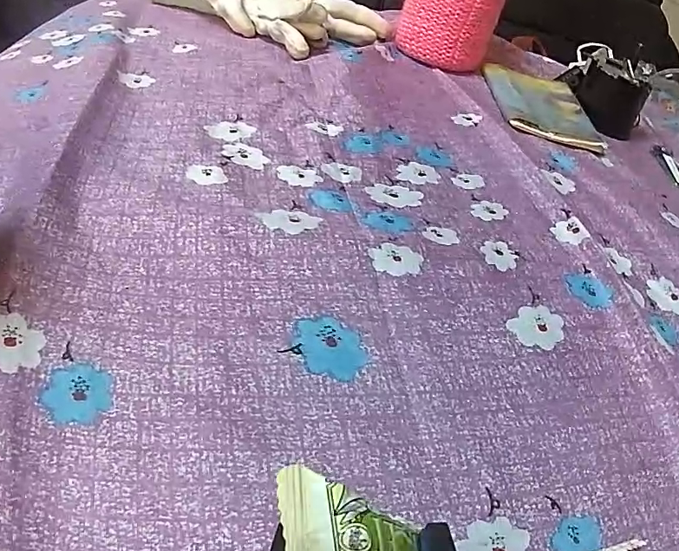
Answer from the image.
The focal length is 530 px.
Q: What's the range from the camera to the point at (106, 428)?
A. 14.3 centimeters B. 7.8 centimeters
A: A
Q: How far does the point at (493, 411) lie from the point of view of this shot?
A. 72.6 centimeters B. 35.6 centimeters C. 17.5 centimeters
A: C
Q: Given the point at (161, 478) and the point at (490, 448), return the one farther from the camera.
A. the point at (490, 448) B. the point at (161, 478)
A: A
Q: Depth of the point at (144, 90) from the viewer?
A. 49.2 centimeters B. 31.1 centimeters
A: B
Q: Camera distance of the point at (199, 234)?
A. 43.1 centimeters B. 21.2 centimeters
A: B
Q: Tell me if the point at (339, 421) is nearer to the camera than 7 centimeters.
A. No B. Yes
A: A
